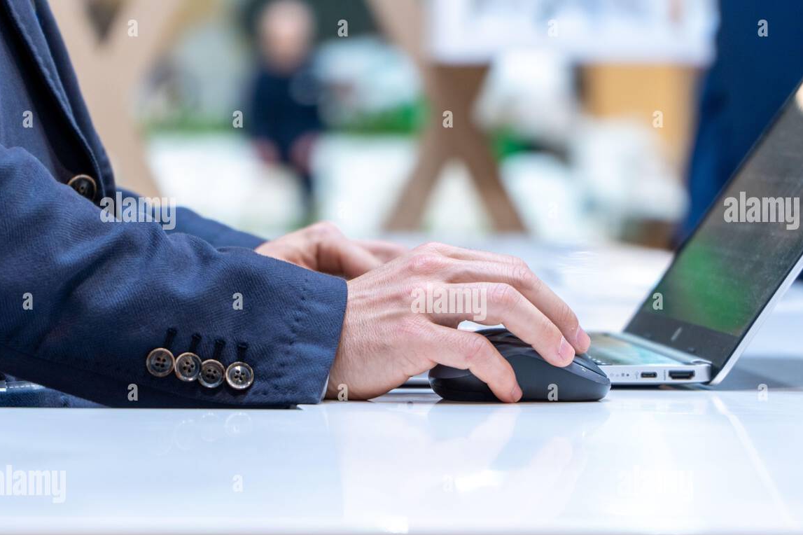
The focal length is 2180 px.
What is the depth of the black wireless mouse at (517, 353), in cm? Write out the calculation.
Edge pixels: (428, 375), (607, 375)
Physical size ≈ 10.1 cm
Size in the image = 607 - 428 = 179 px
Distance from the camera = focal length · physical size / size in the image = 2180 · 10.1 / 179 = 123.0 cm
